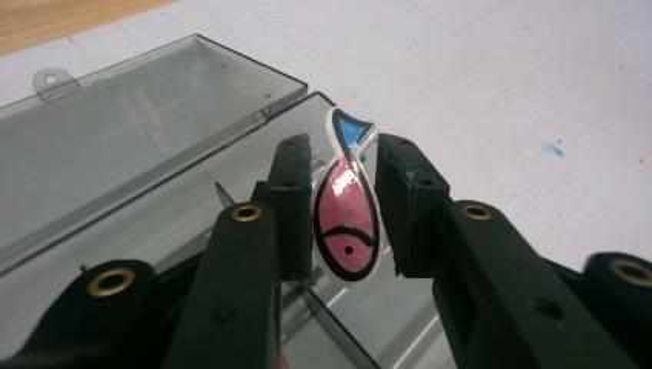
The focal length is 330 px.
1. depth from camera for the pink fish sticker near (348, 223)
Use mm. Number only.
92
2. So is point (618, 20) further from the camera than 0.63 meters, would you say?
no
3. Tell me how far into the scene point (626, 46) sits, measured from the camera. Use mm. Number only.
292
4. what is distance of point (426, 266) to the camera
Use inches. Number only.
3.3
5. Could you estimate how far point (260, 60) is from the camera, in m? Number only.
0.231
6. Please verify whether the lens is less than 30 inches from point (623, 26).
yes
